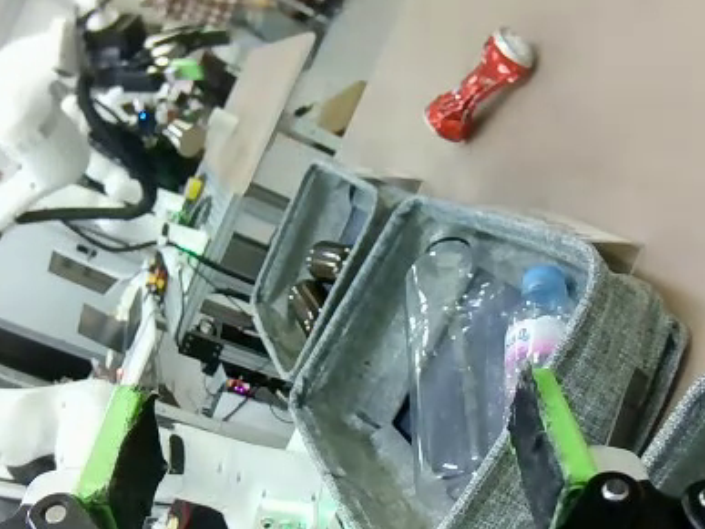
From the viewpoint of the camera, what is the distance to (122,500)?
0.373 feet

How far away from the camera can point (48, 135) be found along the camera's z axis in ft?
2.570

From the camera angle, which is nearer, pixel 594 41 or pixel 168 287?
pixel 594 41

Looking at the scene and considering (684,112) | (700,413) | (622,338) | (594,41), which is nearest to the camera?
(700,413)

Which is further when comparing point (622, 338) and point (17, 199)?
point (17, 199)

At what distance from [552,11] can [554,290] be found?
32.6cm

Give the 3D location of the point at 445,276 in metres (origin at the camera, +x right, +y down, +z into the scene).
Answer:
(0.085, 0.011, 0.603)

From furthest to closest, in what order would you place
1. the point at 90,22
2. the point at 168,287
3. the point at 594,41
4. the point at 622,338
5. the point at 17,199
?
the point at 168,287, the point at 17,199, the point at 90,22, the point at 594,41, the point at 622,338

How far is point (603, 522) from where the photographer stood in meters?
0.098

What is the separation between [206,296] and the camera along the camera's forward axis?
2.328 metres

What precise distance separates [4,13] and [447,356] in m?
4.824

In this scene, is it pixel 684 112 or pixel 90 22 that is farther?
pixel 90 22

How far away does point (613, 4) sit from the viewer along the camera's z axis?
0.537 m

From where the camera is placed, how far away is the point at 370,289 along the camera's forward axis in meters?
0.605

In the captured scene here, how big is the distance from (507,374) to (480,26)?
46.1cm

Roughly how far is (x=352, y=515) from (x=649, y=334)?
223 mm

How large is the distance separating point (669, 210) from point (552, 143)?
0.545ft

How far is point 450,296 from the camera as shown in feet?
1.966

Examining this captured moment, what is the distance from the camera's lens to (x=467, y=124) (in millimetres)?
674

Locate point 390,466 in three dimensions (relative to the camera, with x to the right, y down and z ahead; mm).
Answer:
(33, 168, 538)

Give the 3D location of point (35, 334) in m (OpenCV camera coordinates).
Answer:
(-2.252, 0.517, 4.359)

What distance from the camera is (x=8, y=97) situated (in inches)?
29.35

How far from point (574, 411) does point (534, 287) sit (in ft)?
0.489
